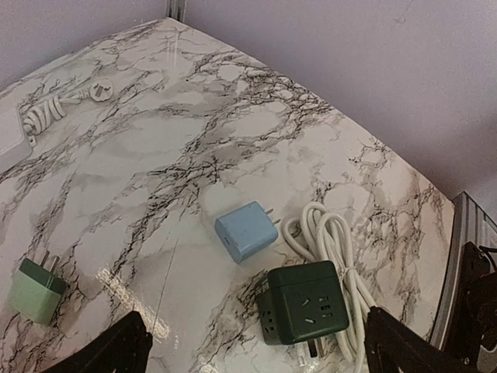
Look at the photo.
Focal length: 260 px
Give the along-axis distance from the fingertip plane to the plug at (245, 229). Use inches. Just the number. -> 5.1
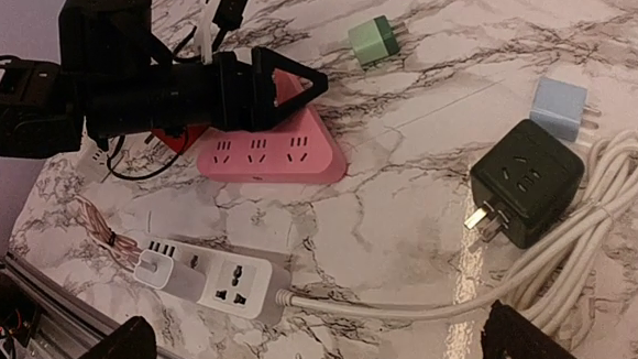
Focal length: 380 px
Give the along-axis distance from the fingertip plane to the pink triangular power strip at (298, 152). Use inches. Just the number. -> 8.9
